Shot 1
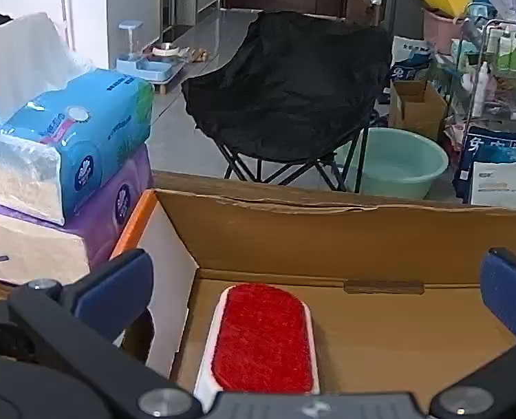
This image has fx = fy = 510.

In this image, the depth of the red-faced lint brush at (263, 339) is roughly 9.8 inches.
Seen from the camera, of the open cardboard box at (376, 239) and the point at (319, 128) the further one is the point at (319, 128).
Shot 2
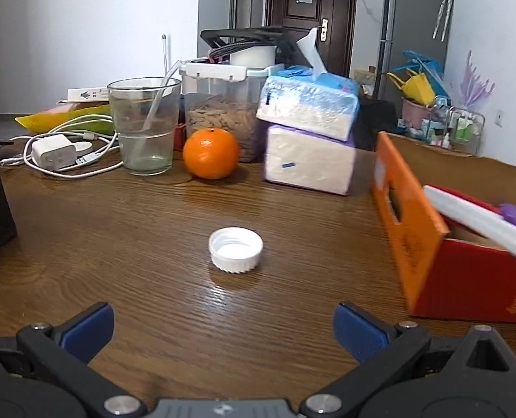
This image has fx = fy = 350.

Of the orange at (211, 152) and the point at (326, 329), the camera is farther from the orange at (211, 152).
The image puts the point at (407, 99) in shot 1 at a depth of 84.4 inches.
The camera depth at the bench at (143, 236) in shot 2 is 11.2 inches.
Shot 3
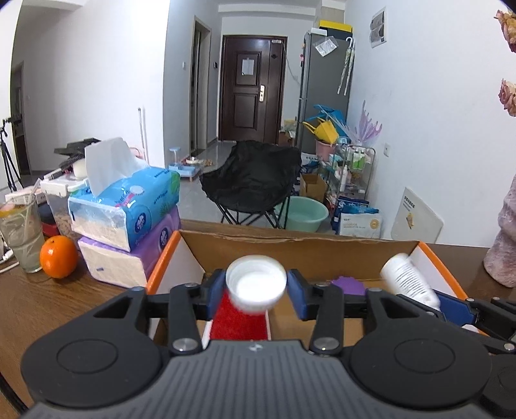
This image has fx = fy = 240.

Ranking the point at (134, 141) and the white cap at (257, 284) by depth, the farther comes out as the point at (134, 141).
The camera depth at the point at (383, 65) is 55.5 inches.
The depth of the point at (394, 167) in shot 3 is 53.8 inches.
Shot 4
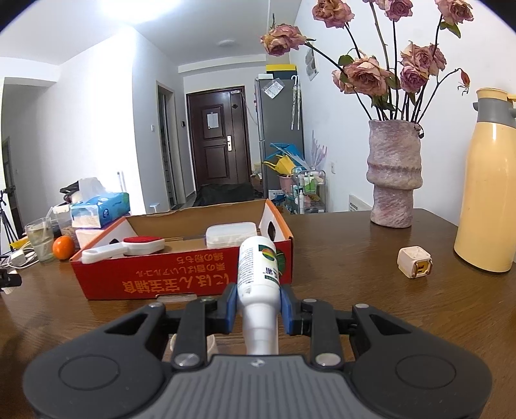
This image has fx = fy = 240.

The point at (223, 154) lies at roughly 175.5 inches from the camera.
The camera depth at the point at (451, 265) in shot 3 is 13.2 inches.
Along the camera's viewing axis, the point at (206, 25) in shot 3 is 106.2 inches out.
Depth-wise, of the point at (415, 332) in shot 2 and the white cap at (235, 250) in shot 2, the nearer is the point at (415, 332) in shot 2.
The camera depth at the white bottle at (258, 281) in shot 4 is 5.1 inches.
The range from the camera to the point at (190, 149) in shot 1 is 84.6 inches.
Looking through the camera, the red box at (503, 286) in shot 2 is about 7.7 inches away.
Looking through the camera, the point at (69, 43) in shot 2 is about 98.6 inches away.
